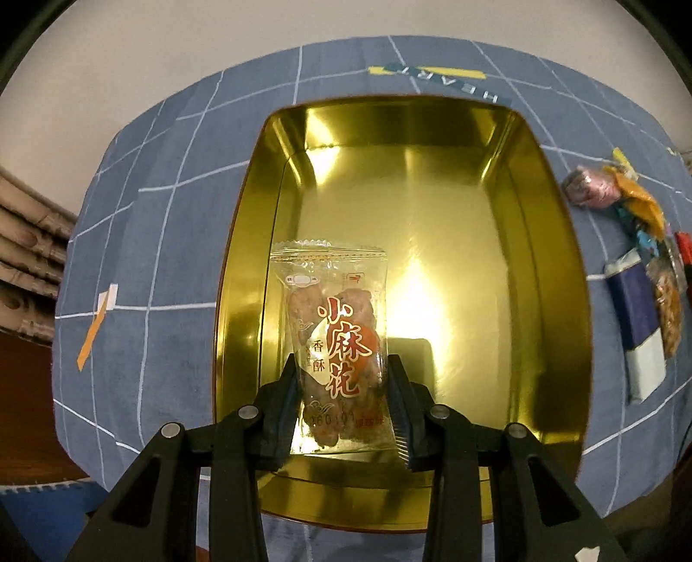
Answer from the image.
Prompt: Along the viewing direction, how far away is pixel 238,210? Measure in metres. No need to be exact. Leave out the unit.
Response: 0.12

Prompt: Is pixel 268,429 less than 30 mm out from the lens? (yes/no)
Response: No.

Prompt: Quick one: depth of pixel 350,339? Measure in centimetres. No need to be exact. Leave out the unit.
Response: 11

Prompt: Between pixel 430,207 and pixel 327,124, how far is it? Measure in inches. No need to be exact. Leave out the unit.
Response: 4

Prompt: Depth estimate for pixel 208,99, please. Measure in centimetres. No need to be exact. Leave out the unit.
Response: 25

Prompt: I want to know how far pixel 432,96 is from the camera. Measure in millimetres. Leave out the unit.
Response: 129

